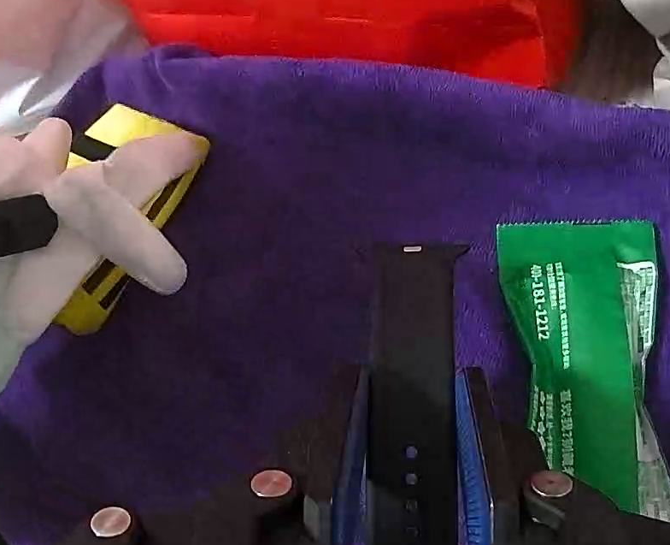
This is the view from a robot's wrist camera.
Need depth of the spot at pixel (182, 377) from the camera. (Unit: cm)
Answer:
The camera is 19 centimetres from the spot at pixel (182, 377).
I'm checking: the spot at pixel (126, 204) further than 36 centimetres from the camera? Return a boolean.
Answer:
False
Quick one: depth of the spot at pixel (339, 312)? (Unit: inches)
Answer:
7 inches from the camera.
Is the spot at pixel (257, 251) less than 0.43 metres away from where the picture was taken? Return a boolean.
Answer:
True
